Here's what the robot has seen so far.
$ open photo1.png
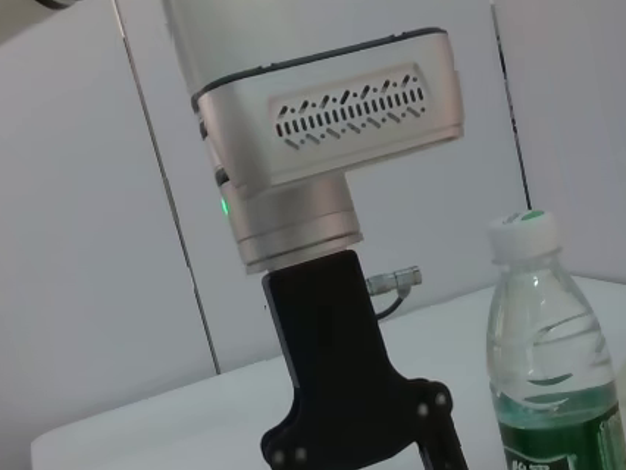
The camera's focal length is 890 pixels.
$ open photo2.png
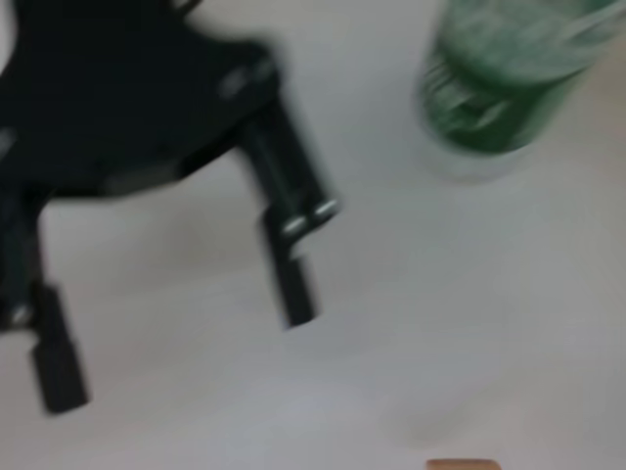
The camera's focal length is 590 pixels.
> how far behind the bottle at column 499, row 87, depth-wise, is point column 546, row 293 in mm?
61 mm
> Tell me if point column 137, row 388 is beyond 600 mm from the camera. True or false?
false
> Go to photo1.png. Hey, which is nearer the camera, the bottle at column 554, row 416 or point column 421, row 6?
the bottle at column 554, row 416
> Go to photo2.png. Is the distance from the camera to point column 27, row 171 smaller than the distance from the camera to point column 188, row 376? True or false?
true
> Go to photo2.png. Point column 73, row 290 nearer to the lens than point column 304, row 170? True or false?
false
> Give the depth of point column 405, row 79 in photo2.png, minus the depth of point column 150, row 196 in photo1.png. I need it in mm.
-637 mm
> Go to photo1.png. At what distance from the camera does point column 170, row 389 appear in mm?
956 mm
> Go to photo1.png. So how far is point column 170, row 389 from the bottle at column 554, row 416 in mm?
617 mm
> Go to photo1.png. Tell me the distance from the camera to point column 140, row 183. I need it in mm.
933 mm
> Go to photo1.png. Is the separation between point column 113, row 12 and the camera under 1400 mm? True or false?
true
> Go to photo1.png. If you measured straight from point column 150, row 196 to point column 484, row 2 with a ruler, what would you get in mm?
439 mm
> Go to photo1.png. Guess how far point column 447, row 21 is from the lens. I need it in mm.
1019 mm
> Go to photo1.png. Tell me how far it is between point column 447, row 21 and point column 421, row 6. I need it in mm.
36 mm
